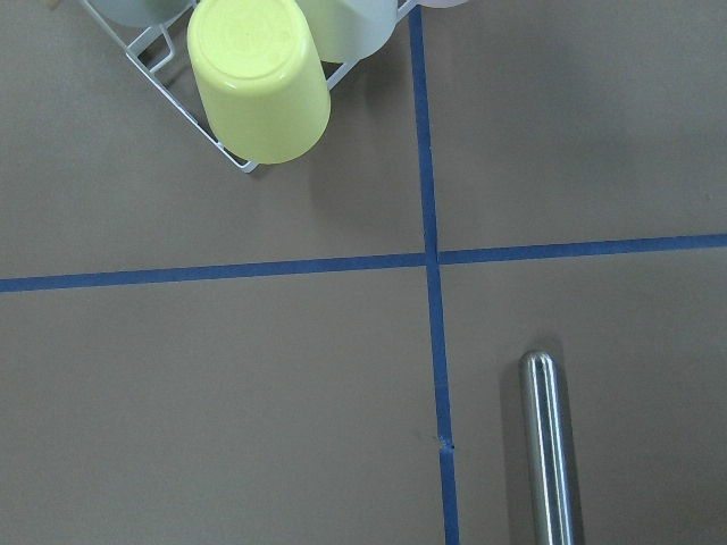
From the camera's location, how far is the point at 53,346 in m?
0.39

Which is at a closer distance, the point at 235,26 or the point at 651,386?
the point at 235,26

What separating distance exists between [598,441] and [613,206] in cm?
17.0

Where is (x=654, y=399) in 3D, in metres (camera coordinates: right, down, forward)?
(0.207, 0.088, 0.376)

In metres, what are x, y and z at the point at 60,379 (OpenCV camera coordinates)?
(-0.225, 0.077, 0.391)

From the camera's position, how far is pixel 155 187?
400 mm

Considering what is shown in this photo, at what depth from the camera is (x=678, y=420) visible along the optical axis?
37.4 centimetres

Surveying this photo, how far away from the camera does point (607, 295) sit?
383 millimetres

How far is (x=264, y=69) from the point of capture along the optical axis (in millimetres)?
243

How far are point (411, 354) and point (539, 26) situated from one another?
10.46 inches

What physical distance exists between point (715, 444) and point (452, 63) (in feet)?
1.10

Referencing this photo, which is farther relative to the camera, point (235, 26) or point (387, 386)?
point (387, 386)

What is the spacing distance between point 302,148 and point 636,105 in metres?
0.26

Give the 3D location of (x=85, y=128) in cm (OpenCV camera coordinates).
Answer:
(-21.4, -11.3, 40.5)

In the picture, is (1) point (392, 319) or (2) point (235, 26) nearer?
(2) point (235, 26)

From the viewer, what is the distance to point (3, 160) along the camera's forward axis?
406 mm

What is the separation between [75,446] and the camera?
0.39 meters

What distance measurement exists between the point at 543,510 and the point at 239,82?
32.7 cm

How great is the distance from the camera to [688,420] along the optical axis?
37.4cm

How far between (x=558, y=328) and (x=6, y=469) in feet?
1.37

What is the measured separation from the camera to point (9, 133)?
16.04 inches
